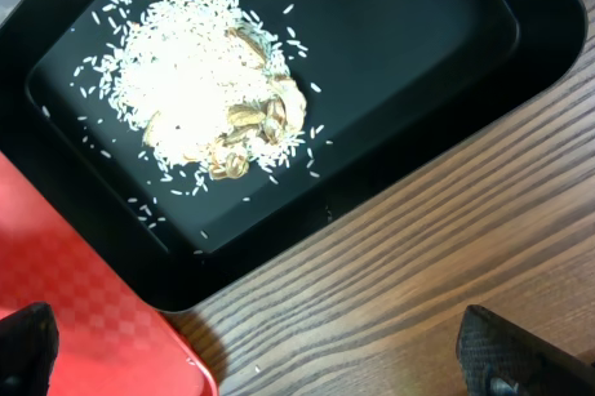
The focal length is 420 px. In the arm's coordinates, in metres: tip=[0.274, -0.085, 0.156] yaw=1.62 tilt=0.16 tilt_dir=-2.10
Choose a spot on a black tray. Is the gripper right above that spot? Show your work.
Black tray: pixel (467, 17)
Where the gripper would land: (295, 138)
Error right in the image ≈ 0.085 m
Error up in the image ≈ 0.068 m
Image right, in the arm's axes = (cos(yaw), sin(yaw)) = (cos(1.62), sin(1.62)) = (-0.049, 0.999)
Image up, in the arm's axes = (-sin(yaw), cos(yaw)) = (-0.999, -0.049)
Move = error right × image right + error up × image up = 0.085 × (-0.049, 0.999) + 0.068 × (-0.999, -0.049) = (-0.072, 0.082) m
Goal = tip + move = (0.274, -0.085) + (-0.072, 0.082) = (0.202, -0.003) m
Length of the move = √((-0.072)² + 0.082²) = 0.109 m
Lined up (within 0.02 m)? 0.109 ≥ 0.02, so no
